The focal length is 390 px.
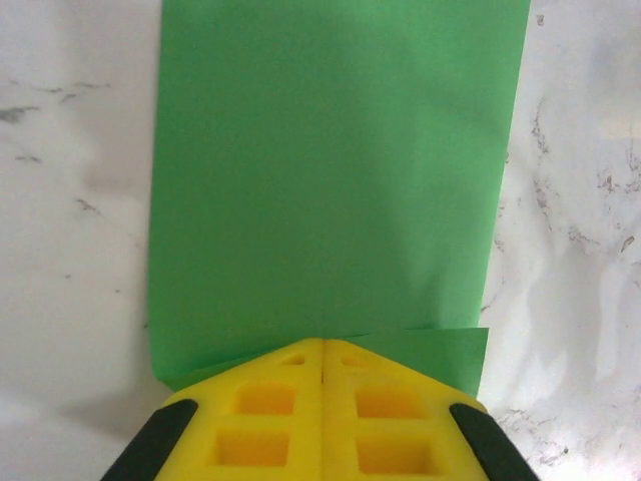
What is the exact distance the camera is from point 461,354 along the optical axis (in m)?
0.123

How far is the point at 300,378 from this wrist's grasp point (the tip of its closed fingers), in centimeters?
2.5

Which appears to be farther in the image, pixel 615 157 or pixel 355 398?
pixel 615 157

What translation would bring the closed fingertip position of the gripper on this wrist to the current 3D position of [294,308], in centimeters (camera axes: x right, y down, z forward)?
(-0.6, -1.4, -0.6)

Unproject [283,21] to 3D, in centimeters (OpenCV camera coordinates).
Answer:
(-0.7, -4.3, 7.7)

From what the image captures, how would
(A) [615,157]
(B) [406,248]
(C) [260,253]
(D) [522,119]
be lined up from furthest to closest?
(A) [615,157], (D) [522,119], (B) [406,248], (C) [260,253]

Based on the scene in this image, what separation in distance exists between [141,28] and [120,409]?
6.6 cm

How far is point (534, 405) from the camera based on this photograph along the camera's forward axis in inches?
6.42

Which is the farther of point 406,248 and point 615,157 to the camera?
point 615,157

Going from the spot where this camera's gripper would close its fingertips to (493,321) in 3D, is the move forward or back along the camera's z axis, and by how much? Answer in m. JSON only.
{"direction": "forward", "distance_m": 0.039}

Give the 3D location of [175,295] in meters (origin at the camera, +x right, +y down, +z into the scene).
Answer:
(-0.027, 0.011, 0.073)

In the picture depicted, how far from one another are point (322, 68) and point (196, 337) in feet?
0.200

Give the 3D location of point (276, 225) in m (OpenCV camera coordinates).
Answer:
(-0.009, -0.003, 0.083)

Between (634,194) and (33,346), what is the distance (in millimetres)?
235

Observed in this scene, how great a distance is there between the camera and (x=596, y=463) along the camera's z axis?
217 mm

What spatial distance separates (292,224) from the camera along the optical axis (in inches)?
3.35

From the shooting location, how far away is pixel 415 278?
0.357 ft

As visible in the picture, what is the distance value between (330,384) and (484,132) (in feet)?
0.287

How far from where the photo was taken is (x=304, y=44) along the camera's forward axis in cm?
8.0

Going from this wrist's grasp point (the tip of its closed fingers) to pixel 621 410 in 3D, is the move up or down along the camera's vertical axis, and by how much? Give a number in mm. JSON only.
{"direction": "down", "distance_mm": 70}

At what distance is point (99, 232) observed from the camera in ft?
0.212

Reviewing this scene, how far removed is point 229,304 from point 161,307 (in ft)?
0.044

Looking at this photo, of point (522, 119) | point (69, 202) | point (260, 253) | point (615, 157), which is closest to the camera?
point (69, 202)

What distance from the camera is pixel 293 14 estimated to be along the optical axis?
0.078 metres

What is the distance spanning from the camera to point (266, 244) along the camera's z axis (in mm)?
82

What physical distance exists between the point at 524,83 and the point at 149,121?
0.372ft

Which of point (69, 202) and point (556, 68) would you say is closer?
point (69, 202)
